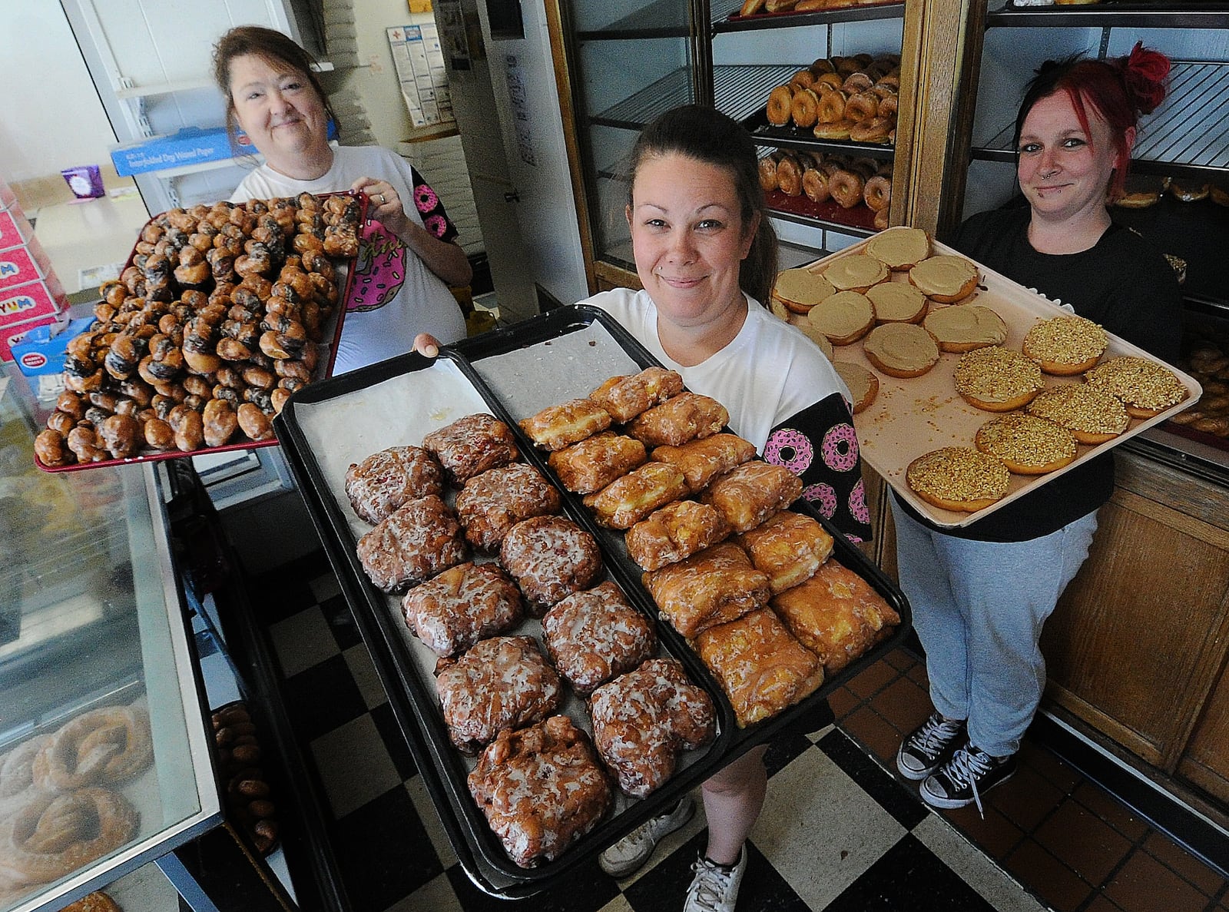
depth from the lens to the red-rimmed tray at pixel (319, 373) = 959 mm
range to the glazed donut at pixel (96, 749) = 751 mm
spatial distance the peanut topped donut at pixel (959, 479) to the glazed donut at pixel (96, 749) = 876 mm
